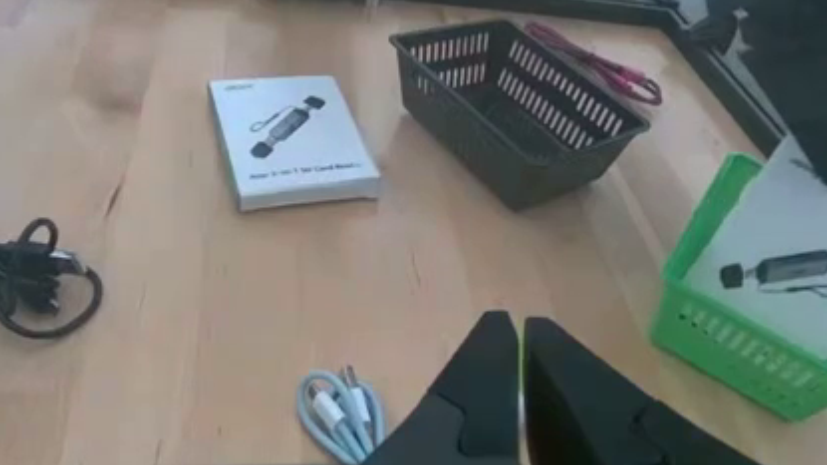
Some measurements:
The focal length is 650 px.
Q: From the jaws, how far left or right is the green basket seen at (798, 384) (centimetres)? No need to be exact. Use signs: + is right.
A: +16
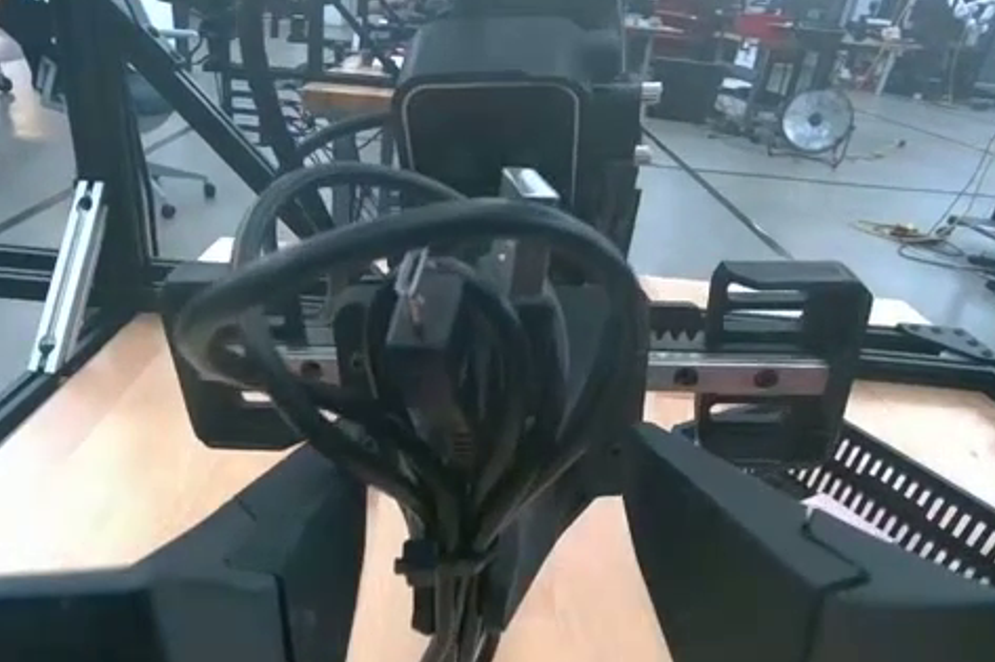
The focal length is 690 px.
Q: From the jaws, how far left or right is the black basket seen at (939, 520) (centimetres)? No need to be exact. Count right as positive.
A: +25
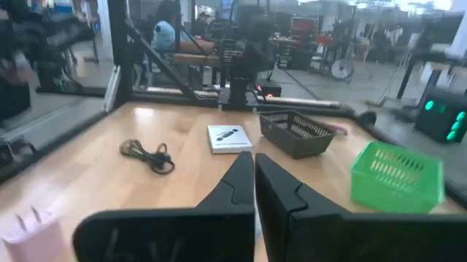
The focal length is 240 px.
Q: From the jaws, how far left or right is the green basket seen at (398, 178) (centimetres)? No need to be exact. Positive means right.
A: +29
